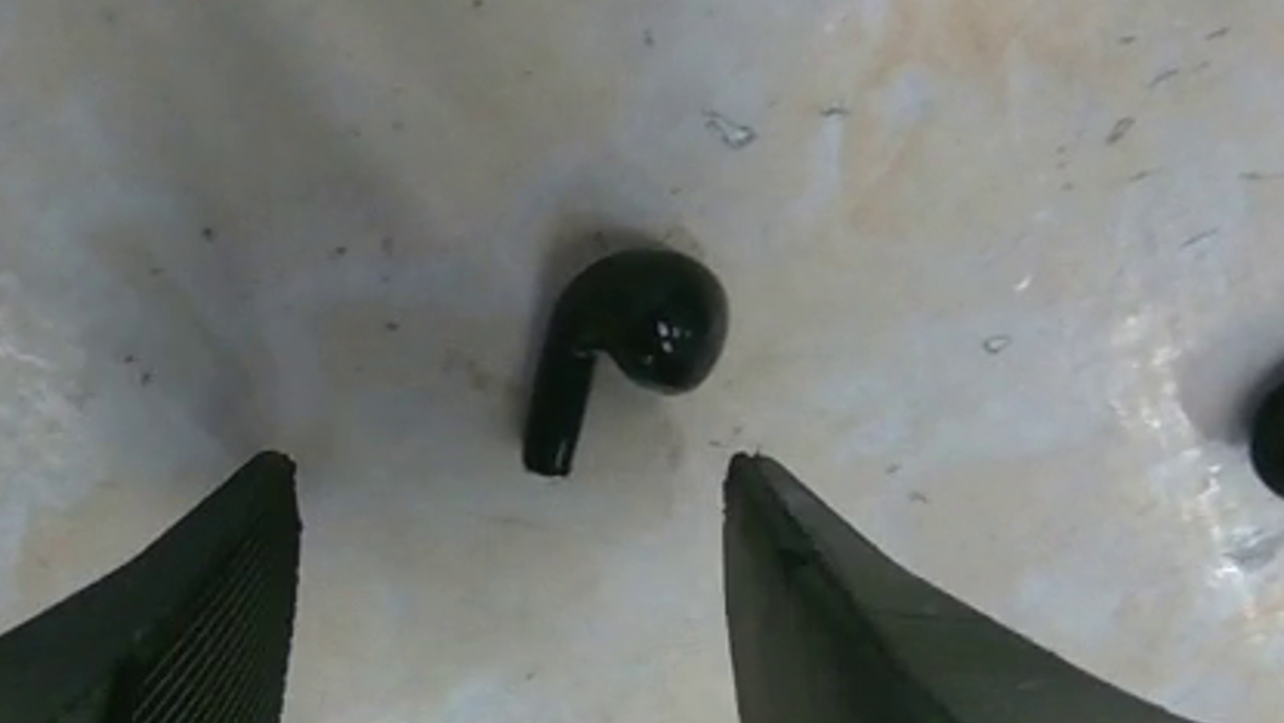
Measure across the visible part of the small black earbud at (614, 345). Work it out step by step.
Actual size ≈ 2.5 cm
Edge pixels: (531, 401), (716, 277)
Size in the image = √((716 - 531)² + (401 - 277)²) = 223 px
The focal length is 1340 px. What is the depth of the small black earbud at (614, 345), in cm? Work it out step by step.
Distance = focal length · actual size / size in the image = 1340 · 2.5 / 223 = 15.0 cm
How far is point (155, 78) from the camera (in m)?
0.132
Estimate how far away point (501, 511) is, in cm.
16.2
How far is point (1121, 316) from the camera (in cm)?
16.5
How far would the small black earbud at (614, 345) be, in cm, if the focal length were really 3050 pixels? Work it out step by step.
Distance = focal length · actual size / size in the image = 3050 · 2.5 / 223 = 34.2 cm
